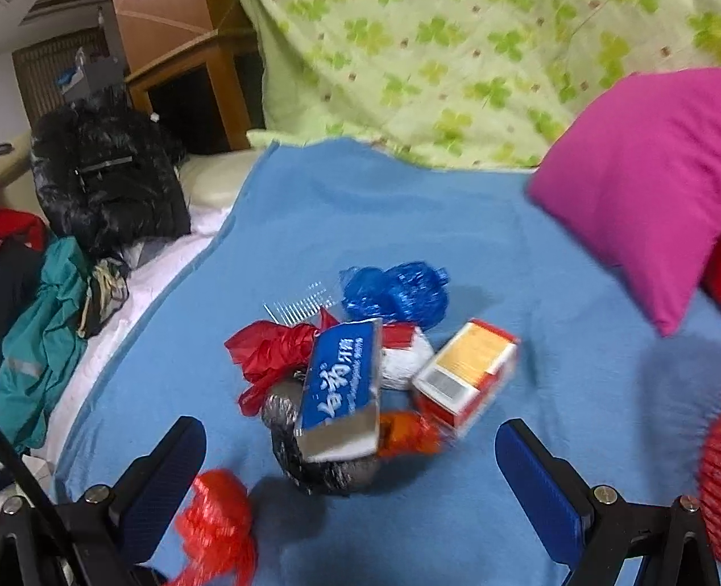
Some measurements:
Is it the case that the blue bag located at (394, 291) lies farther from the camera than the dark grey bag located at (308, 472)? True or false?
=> True
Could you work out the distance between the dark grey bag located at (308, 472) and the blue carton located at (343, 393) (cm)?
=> 8.5cm
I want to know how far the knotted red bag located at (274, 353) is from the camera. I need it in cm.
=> 29.9cm
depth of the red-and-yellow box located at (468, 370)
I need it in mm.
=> 246mm
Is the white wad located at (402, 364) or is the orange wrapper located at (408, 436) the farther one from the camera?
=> The white wad
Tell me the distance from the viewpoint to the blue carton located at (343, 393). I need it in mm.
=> 198mm
